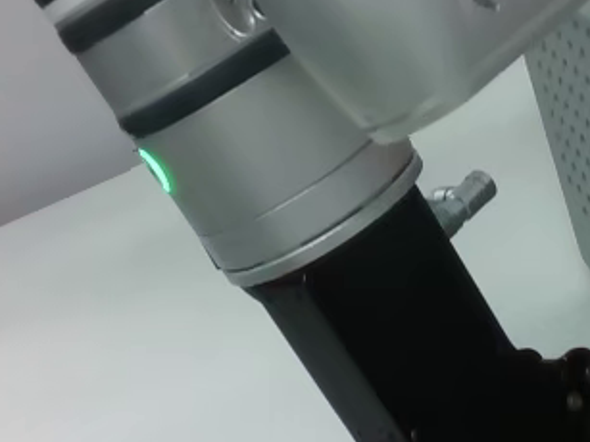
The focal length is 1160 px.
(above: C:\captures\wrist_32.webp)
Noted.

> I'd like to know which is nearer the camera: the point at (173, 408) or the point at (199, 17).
Pretty sure it's the point at (199, 17).
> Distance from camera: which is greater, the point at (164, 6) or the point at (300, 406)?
The point at (300, 406), it's more distant.
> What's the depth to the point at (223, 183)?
It's 0.261 m away.
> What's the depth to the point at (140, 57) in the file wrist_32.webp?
The depth is 0.253 m.
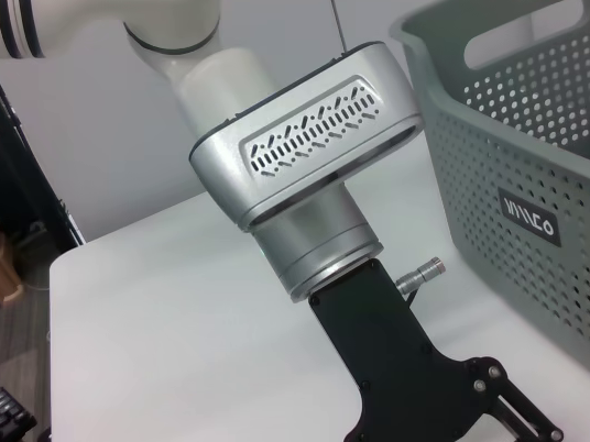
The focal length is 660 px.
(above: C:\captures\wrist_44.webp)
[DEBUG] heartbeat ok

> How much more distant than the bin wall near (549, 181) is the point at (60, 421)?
Around 0.179 m deeper.
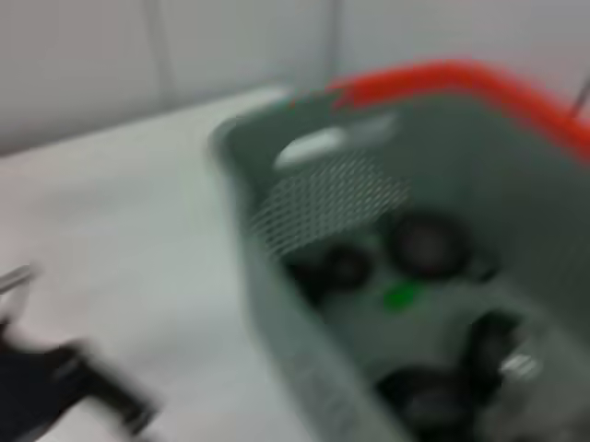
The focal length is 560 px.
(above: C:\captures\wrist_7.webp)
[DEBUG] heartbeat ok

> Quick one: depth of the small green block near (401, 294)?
Maybe 0.532 m.
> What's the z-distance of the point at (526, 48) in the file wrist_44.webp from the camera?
About 0.545 m from the camera.
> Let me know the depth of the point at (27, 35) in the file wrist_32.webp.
Roughly 0.767 m from the viewpoint.
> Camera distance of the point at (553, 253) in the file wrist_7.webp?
Depth: 0.471 m.
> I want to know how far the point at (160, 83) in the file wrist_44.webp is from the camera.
Somewhere near 0.787 m.
